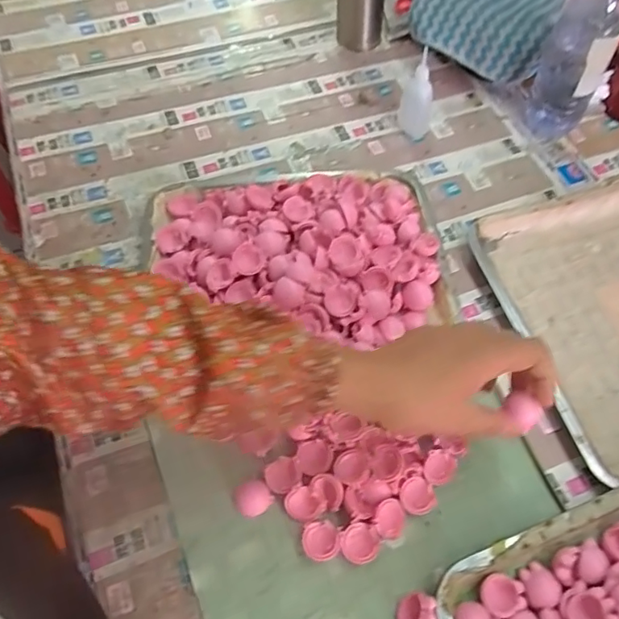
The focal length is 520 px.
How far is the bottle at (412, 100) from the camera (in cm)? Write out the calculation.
Edge pixels: (423, 48), (423, 138)
True size: about 10.9 cm
Apparent size = 138 - 48 = 90 px
Distance = focal length * true size / apparent size = 520 * 10.9 / 90 = 63.0 cm
